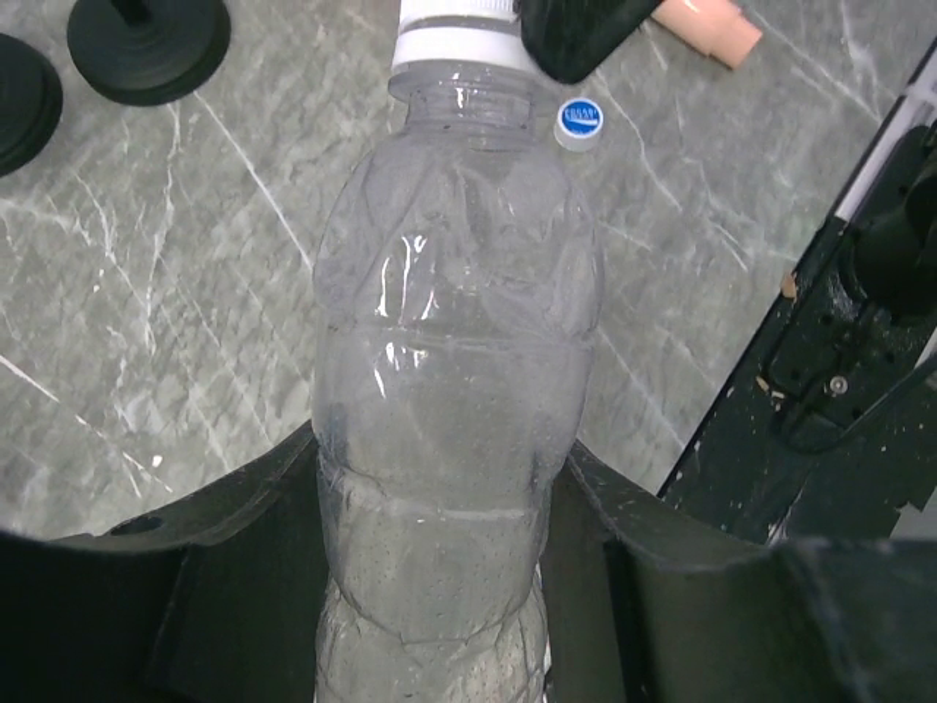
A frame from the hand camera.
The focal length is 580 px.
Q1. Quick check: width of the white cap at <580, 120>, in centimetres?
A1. 3.0 centimetres

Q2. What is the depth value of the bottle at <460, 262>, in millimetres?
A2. 87 millimetres

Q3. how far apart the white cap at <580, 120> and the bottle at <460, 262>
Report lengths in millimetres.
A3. 318 millimetres

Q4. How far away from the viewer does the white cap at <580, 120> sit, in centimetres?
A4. 36.5 centimetres

